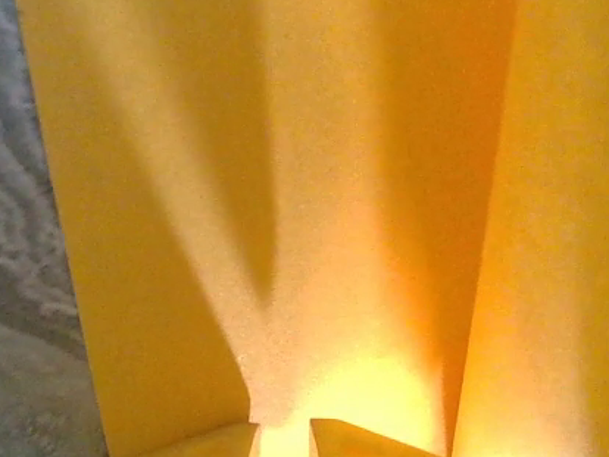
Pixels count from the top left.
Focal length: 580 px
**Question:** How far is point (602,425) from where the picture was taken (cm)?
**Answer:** 7.8 centimeters

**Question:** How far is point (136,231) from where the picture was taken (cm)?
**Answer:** 6.1 centimeters

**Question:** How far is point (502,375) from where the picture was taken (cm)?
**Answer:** 9.7 centimeters

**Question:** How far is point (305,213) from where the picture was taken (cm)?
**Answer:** 7.7 centimeters

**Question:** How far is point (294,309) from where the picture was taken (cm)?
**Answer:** 8.4 centimeters

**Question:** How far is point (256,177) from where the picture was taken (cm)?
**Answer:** 7.0 centimeters

